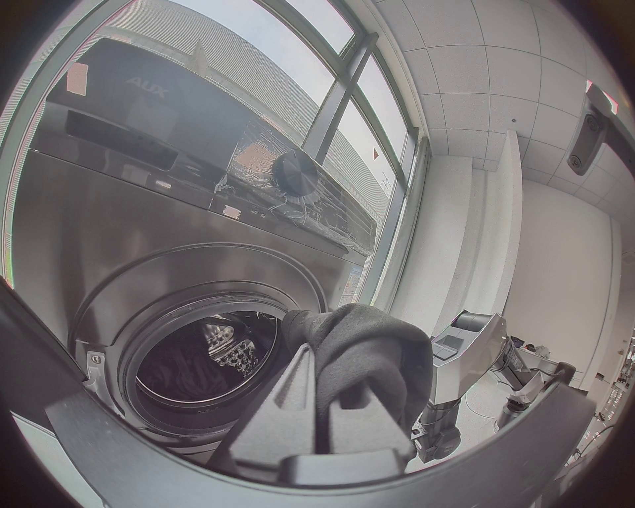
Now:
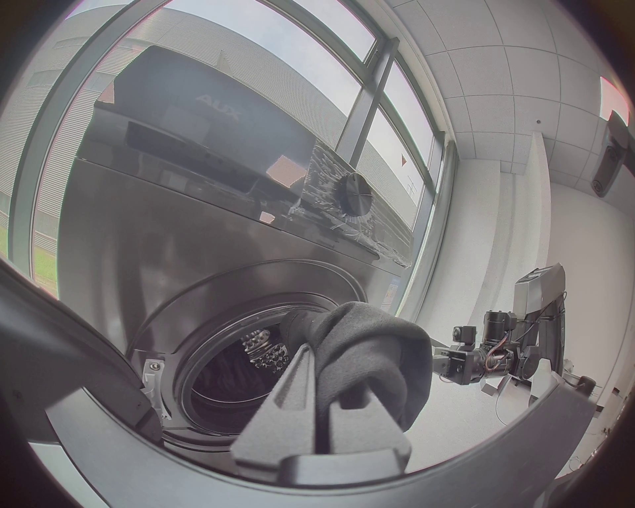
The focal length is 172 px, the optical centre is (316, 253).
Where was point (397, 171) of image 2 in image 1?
[370, 165]
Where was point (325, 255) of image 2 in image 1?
[264, 238]
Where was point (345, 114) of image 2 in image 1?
[318, 105]
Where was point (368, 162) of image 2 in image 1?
[340, 153]
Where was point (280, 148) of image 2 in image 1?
[209, 125]
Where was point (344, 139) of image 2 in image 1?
[314, 129]
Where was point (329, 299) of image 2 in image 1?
[277, 289]
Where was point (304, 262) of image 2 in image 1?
[238, 246]
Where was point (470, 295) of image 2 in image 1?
[442, 285]
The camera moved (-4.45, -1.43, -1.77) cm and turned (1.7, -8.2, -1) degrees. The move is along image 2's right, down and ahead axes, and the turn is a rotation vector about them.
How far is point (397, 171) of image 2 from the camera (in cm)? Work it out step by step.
Match in image 1: (370, 165)
Lens distortion: too large to triangulate
Estimated depth ≈ 144.1 cm
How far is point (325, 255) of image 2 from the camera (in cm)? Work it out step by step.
Match in image 1: (264, 238)
Lens distortion: small
Corrected for the turn = (264, 238) rotated by (-1.7, 8.2, 1) degrees = (290, 243)
Disparity in x = 290 - 325 = -35 px
Pixels from centre = 290 - 316 = -26 px
Depth = (focal length * move right - pixels from centre * move ahead) / disparity = (172 * (-4.45) - (-26) * (-1.77)) / (-35) = (-765.4 - 46.02) / (-35) = -811.42 / (-35) = 23.2 cm
